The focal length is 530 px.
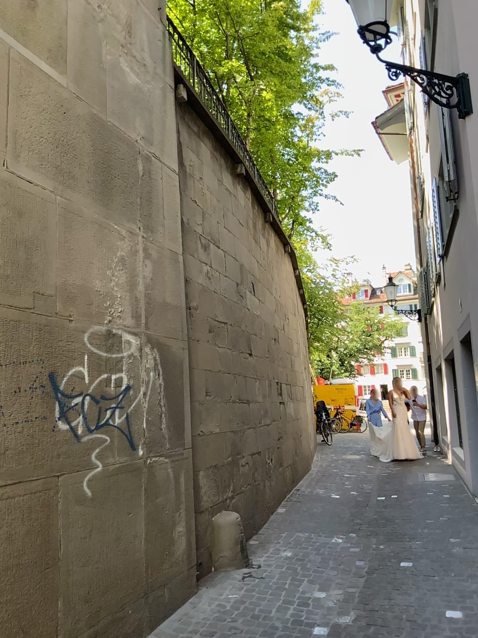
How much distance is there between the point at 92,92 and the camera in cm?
368

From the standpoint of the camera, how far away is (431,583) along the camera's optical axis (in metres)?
4.18

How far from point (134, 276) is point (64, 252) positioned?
749mm

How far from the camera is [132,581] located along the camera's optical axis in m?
3.46

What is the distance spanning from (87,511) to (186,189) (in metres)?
2.97

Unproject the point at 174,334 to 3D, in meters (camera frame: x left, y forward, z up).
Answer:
(0.54, 4.37, -0.14)

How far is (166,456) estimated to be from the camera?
408 centimetres

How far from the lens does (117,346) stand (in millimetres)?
3600

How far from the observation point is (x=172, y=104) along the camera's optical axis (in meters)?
4.84

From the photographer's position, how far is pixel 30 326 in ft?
9.47

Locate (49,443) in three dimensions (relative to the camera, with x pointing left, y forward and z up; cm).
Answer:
(105, 293, -70)

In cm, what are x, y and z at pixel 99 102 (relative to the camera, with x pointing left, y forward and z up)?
(99, 375, 152)

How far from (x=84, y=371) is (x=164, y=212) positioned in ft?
5.54

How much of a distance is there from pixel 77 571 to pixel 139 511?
68 cm

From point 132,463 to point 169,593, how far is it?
105 centimetres

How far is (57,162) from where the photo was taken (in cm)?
324

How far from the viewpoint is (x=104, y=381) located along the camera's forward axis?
135 inches

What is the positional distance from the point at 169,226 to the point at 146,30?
5.72ft
